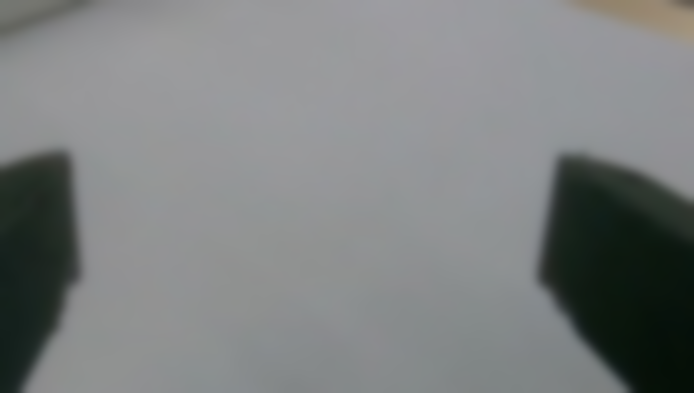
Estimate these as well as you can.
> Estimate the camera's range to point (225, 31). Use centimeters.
35.2 centimeters
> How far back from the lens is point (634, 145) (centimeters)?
29.6 centimeters
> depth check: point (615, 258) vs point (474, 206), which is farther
Point (474, 206)
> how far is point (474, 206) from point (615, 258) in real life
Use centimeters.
17.3 centimeters
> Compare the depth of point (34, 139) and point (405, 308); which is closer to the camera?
Point (405, 308)
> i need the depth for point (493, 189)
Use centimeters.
26.9 centimeters
